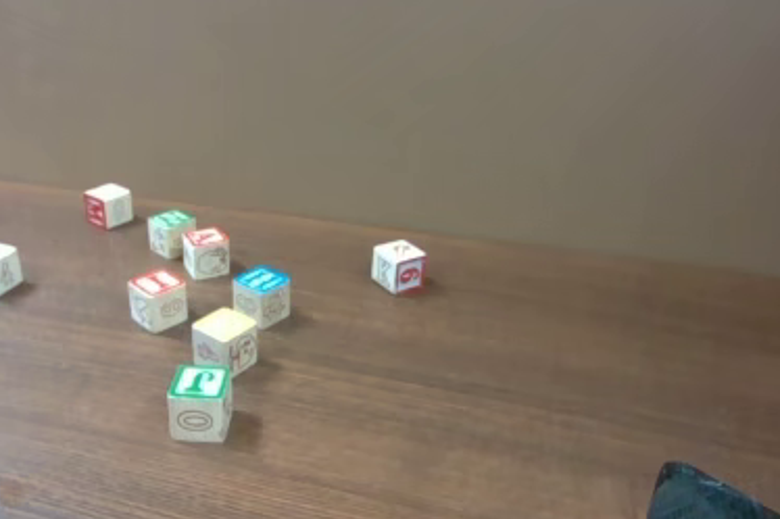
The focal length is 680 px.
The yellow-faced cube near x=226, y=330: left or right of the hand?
Left.
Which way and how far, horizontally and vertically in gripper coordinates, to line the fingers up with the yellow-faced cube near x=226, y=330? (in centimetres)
Left 6 centimetres, down 15 centimetres.
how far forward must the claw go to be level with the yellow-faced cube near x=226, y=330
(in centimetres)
28 centimetres.
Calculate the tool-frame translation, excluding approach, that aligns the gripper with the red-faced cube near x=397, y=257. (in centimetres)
Right 5 centimetres, down 15 centimetres.
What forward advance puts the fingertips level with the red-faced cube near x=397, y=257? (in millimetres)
396 millimetres.
